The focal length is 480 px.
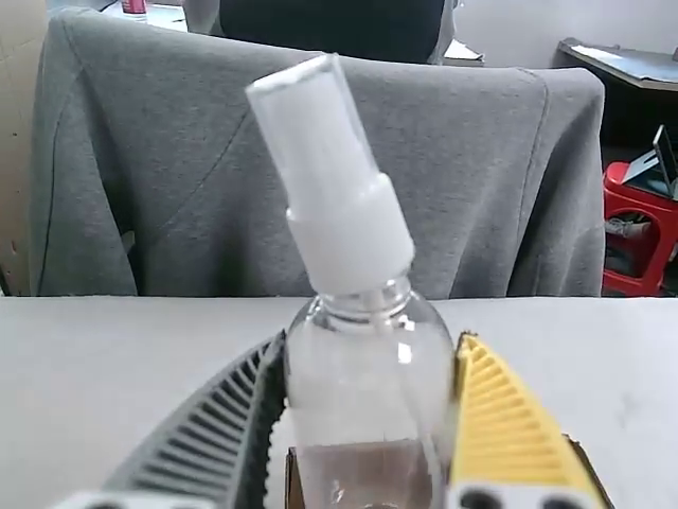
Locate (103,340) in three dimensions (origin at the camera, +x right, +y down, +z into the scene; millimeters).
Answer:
(-186, 67, 375)

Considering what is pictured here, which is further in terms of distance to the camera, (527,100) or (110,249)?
(110,249)

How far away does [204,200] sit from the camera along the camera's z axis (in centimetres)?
43.1

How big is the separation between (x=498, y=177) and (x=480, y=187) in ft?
0.05

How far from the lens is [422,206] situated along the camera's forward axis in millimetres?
420

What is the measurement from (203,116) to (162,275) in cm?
18.2

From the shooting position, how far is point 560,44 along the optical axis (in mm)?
1820

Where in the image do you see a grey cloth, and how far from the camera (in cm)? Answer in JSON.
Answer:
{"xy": [159, 192], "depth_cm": 43.3}

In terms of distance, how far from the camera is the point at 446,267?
0.44 m

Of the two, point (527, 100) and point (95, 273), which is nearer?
point (527, 100)

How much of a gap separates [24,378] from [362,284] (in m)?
0.34

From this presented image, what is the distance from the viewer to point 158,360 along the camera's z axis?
0.36 metres

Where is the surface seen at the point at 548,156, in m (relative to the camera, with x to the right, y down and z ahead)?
(0.168, -0.080, 0.388)

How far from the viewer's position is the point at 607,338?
1.404 feet

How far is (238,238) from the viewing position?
44.8 cm

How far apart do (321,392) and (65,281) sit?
0.46 metres

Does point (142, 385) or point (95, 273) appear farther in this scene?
point (95, 273)

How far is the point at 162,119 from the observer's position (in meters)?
0.39
